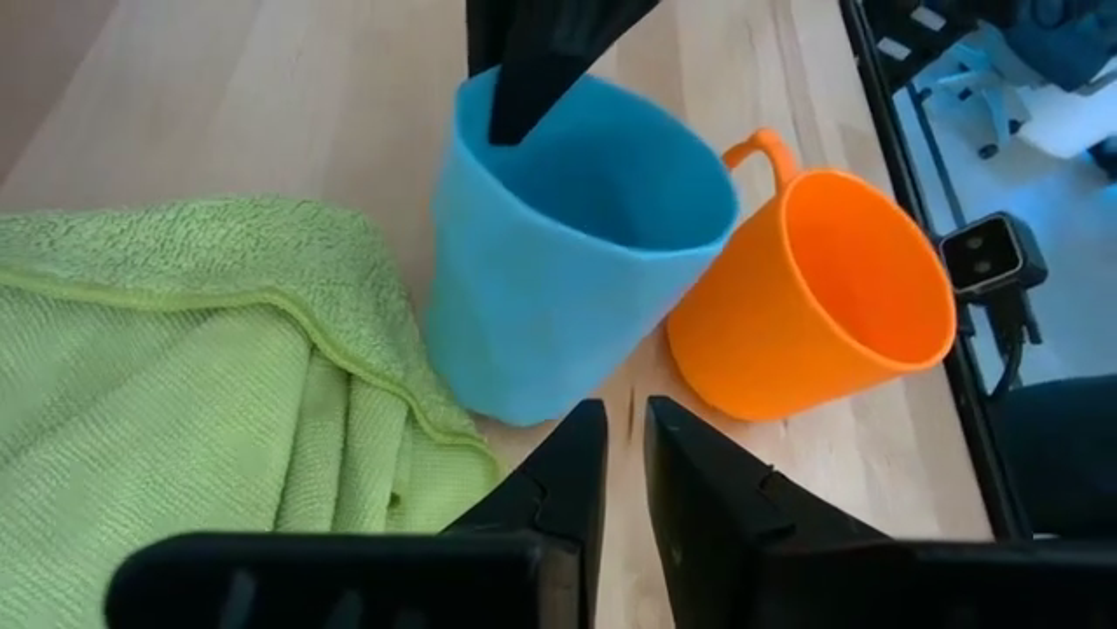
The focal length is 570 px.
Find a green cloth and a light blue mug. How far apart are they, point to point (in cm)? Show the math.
Green cloth: pixel (227, 402), depth ~ 16.1 cm
Light blue mug: pixel (587, 215), depth ~ 20.9 cm
Offset across the image ~ 12.2 cm
Depth offset = 20.9 - 16.1 = 4.8 cm
Total distance = sqrt(offset across the image**2 + depth offset**2) = sqrt(12.2**2 + 4.8**2) = 13.1 cm
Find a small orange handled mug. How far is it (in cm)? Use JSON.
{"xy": [812, 317], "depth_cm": 19.3}
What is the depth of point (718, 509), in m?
0.062
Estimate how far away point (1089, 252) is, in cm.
244.2
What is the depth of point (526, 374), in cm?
18.0
